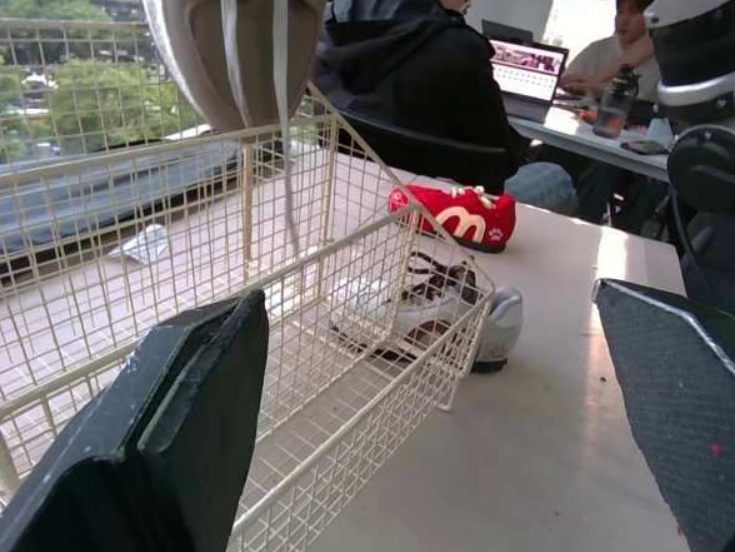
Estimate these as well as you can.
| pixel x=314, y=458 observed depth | 19.7 cm. |
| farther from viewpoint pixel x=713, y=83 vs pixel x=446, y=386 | Pixel x=446, y=386. |
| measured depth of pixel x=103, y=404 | 6.3 cm. |
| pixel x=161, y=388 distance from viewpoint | 6.4 cm. |
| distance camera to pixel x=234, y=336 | 7.8 cm. |
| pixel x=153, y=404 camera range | 6.2 cm. |
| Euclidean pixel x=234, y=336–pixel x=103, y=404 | 2.1 cm. |
